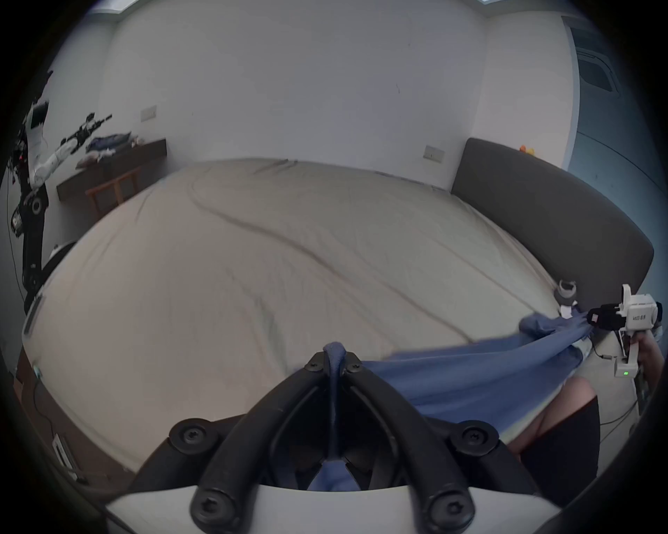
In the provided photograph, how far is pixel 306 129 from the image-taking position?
1070 mm

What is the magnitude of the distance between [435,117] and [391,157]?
476mm

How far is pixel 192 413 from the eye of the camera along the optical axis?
148 mm

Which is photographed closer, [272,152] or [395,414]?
[395,414]

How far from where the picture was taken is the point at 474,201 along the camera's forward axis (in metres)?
1.111

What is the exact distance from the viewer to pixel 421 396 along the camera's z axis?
18.2cm

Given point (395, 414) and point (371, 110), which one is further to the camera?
point (371, 110)

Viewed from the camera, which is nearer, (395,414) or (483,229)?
(395,414)

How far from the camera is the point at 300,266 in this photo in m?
0.377

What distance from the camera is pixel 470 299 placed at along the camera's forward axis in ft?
1.219

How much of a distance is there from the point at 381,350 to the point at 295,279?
0.187m

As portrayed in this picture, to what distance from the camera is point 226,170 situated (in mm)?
894

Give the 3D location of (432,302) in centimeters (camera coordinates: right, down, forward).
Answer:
(19.0, 6.8, 35.2)

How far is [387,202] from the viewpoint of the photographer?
30.15 inches

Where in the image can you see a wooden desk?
[118,163]

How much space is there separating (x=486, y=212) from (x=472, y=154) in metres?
0.461

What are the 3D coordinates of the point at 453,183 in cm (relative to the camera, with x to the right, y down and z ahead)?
(97.0, -68.1, 133.3)

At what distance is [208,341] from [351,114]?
1.377 meters
